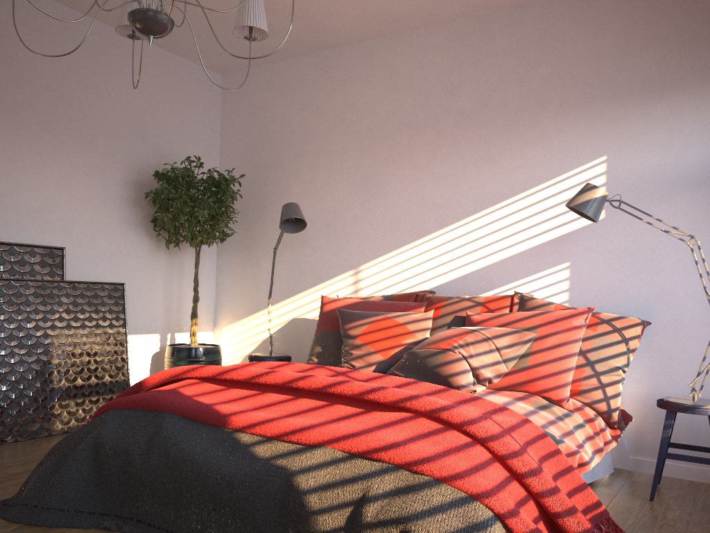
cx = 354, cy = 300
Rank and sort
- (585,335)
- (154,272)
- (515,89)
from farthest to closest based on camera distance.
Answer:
(154,272) → (515,89) → (585,335)

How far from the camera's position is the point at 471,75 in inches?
165

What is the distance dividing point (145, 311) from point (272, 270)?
107 centimetres

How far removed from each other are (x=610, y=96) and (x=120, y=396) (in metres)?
3.25

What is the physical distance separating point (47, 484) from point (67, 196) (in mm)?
2401

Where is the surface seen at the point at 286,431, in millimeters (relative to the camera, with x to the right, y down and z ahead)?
(-242, 465, 2180)

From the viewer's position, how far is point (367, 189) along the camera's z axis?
15.2 ft

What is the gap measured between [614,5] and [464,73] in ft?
3.26

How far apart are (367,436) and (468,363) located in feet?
3.89

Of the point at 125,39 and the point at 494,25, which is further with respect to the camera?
the point at 125,39

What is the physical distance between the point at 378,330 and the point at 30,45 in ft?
9.77

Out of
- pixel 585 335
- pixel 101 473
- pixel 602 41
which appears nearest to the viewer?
pixel 101 473

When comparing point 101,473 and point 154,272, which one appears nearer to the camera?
point 101,473

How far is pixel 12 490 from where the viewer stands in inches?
114

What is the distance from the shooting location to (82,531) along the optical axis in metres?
2.43

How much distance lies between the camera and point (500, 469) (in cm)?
196

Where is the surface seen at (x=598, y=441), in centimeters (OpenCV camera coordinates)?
(116, 67, 293)

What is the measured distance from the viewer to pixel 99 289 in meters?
4.35

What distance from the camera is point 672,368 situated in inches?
138

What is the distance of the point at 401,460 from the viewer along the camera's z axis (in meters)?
1.93

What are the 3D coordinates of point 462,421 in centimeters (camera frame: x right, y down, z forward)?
(36, 41, 205)

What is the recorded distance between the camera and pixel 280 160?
511 cm

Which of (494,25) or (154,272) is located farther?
(154,272)
